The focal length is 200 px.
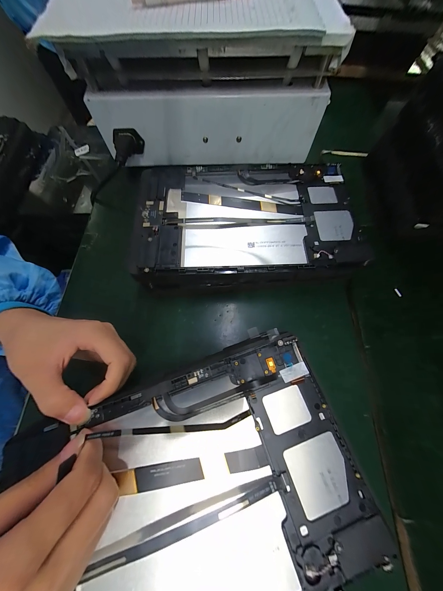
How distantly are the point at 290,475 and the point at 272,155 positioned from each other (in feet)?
1.230

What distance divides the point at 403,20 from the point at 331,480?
73.8cm

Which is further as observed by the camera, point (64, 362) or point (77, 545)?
point (64, 362)

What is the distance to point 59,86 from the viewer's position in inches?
41.25

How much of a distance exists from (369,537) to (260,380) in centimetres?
11.3

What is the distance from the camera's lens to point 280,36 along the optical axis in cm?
19.0

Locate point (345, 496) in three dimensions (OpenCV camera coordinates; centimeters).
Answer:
(8.7, 14.0, 14.0)

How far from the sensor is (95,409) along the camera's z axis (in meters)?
0.155

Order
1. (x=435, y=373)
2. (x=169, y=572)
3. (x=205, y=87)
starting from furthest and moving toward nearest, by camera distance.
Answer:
(x=205, y=87), (x=435, y=373), (x=169, y=572)

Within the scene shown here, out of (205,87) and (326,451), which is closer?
(326,451)

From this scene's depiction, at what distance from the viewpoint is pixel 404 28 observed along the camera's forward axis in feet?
1.242

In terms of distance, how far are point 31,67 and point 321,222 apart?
1.786 meters

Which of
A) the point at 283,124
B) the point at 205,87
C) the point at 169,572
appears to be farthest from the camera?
the point at 283,124

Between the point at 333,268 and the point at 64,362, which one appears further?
the point at 333,268

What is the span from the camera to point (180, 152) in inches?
11.65

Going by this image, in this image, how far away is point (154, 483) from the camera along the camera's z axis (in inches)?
5.51

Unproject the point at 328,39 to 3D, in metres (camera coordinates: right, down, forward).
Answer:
(0.106, -0.251, 0.193)

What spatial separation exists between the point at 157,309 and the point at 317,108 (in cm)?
31.8

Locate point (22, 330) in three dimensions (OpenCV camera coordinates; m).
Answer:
(-0.177, 0.031, 0.175)

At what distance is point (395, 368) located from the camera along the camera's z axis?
209mm

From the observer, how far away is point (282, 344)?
0.173 metres

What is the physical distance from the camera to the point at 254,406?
0.158m

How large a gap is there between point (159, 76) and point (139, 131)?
2.73 inches
